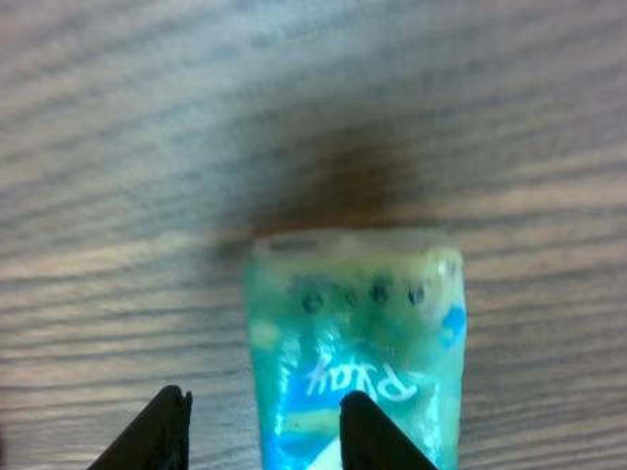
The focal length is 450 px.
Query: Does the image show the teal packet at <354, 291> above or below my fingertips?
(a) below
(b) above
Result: b
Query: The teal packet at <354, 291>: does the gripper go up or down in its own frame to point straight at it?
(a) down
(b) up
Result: b
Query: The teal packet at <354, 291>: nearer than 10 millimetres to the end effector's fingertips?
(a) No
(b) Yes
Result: a
